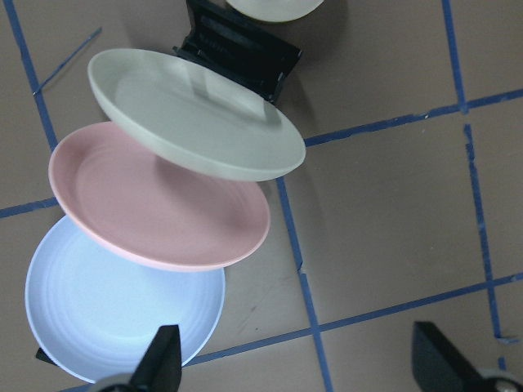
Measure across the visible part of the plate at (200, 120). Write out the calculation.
Actual span ~ 18.5 cm
Opposite edges: (89, 65), (294, 167)
Span in pixels = sqrt((294 - 89)**2 + (167 - 65)**2) = 229 px
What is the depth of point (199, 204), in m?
0.368
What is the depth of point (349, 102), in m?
0.450
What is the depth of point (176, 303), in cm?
44.1
